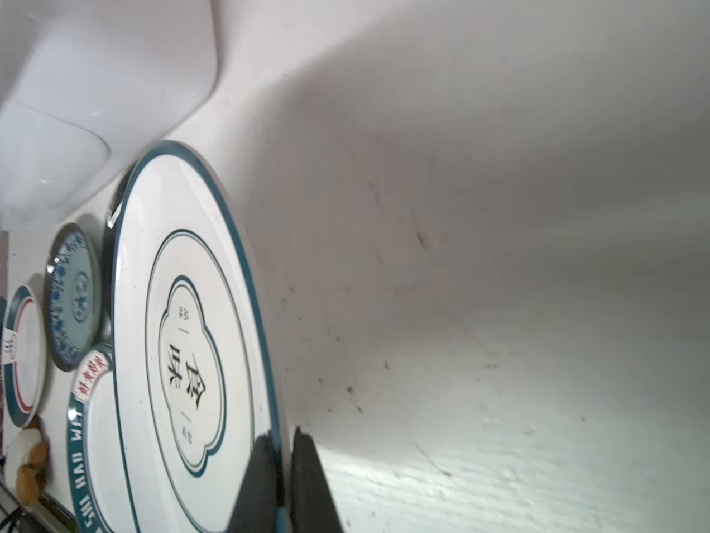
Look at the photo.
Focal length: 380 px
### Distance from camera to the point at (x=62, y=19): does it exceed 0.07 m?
yes

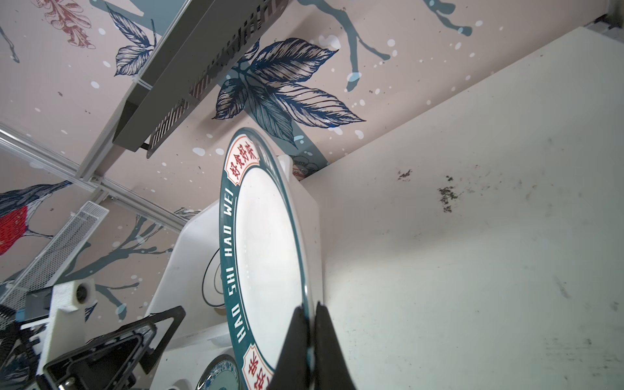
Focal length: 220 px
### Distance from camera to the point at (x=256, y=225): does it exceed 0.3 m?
no

